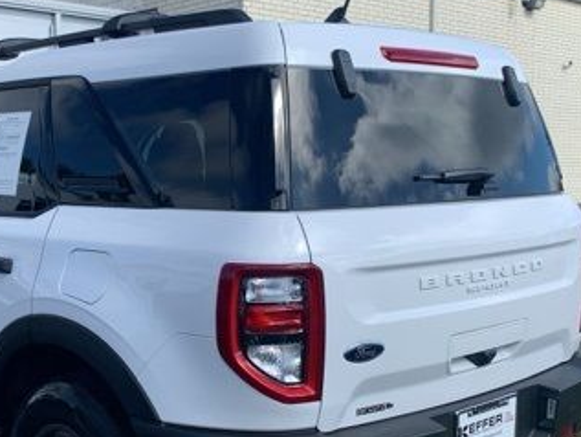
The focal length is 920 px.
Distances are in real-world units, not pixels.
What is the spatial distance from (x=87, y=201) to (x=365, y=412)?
118 cm

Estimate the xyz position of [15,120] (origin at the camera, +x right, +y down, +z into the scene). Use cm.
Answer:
(-108, -39, 355)

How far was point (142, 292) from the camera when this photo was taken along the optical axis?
9.02 ft

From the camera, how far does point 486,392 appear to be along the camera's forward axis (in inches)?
125

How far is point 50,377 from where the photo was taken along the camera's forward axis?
3161 millimetres

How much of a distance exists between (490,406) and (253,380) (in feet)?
3.25

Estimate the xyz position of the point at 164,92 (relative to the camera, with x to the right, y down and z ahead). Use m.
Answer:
(-0.41, -0.41, 3.00)

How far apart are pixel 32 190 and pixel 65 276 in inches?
19.2

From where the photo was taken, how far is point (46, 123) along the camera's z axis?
339 centimetres

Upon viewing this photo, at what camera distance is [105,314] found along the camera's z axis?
2.84 m

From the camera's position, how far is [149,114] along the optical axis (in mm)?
3025

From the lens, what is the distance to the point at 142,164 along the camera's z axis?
2984 mm

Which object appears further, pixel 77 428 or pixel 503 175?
pixel 503 175

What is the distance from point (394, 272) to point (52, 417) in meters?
1.26

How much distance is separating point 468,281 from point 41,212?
1.50 m

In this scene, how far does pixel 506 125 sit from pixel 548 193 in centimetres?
33

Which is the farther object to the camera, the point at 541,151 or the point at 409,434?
the point at 541,151

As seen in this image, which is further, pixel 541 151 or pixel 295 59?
pixel 541 151

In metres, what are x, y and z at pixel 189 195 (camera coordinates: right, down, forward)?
(-0.31, -0.07, 2.80)

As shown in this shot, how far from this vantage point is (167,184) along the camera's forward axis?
2.88m

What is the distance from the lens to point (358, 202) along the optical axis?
2855 mm
